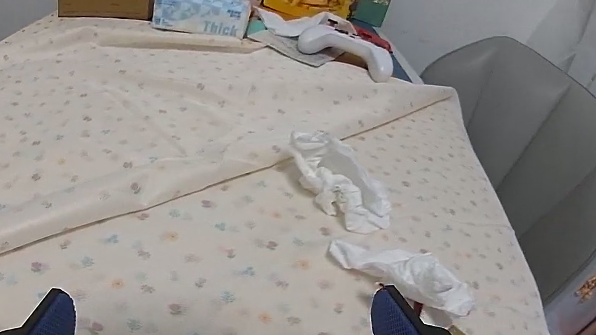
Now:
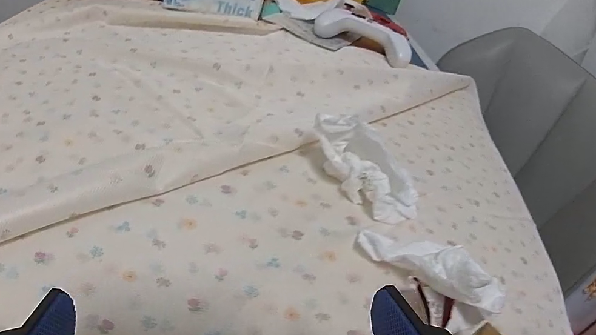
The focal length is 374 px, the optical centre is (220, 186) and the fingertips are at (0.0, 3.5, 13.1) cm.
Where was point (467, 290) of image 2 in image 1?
[432, 295]
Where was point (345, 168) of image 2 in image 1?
[318, 182]
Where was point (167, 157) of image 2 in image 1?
[152, 174]
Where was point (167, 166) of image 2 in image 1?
[152, 183]
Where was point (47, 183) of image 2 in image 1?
[42, 199]
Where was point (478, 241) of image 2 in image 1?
[452, 248]
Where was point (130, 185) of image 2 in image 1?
[118, 201]
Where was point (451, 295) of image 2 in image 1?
[419, 299]
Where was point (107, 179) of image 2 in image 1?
[96, 195]
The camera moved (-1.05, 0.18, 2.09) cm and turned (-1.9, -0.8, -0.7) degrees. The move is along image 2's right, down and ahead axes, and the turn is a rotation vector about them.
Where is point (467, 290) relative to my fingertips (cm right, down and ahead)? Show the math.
In image 1: (432, 295)
Lens distortion: too large to triangulate
Estimated depth: about 17.1 cm
Right of the camera: about 13.9 cm
Down from the camera: about 5.8 cm
From the fingertips = (right, down, depth) - fingertips = (13.9, 5.8, 17.1) - (0.0, 3.5, 13.1) = (13.9, 2.3, 4.0) cm
Would closing now pinch that exact spot? no
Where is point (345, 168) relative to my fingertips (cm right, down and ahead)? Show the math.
In image 1: (318, 182)
Lens distortion: too large to triangulate
Estimated depth: about 25.9 cm
Right of the camera: about 9.0 cm
Down from the camera: about -1.4 cm
From the fingertips = (right, down, depth) - fingertips = (9.0, -1.4, 25.9) - (0.0, 3.5, 13.1) = (9.0, -4.9, 12.8) cm
Would closing now pinch that exact spot? no
